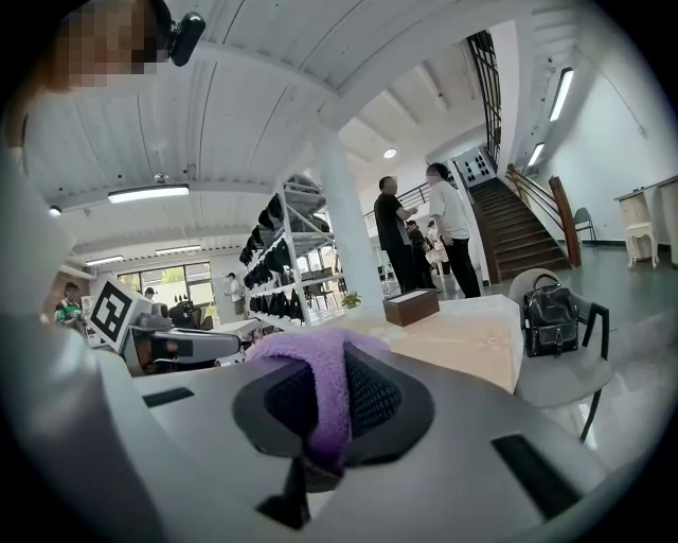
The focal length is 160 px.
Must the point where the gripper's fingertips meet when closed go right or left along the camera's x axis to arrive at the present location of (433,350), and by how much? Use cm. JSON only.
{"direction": "right", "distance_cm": 25.3}

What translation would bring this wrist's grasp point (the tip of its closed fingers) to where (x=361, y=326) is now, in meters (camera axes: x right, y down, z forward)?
(0.110, 0.223, 0.594)

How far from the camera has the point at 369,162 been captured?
20.016 feet

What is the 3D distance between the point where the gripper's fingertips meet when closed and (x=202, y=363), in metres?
0.155

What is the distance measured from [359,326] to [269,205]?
117.1 centimetres

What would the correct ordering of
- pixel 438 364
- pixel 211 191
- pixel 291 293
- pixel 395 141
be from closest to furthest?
pixel 438 364, pixel 291 293, pixel 211 191, pixel 395 141

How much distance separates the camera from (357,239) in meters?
1.392

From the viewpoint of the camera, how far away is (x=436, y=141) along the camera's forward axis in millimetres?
4646

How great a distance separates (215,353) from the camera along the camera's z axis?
136 millimetres

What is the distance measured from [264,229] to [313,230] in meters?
0.649

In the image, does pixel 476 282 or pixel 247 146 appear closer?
pixel 476 282

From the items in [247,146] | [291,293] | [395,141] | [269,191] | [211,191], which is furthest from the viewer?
[395,141]

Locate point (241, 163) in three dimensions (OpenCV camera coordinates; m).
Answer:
(-1.431, -1.481, 1.905)

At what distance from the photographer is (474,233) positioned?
209.9cm

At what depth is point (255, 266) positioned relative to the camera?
188.7 cm

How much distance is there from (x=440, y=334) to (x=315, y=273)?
41.17 inches

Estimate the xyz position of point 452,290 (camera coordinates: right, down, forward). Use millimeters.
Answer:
(1946, 423, 2401)

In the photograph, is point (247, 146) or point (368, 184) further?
point (368, 184)

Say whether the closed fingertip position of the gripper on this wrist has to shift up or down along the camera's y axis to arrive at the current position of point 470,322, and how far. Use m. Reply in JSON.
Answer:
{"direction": "down", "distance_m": 0.129}

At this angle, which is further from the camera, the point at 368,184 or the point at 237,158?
the point at 368,184

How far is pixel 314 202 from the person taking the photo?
1.697 meters

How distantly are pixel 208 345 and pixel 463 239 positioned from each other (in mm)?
1899

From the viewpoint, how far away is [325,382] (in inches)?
3.09

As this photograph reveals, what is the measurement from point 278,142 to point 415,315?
2459mm

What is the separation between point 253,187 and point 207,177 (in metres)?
0.780

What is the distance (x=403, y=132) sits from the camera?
4920 millimetres

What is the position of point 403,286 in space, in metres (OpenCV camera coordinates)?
(0.711, 0.239, 1.707)
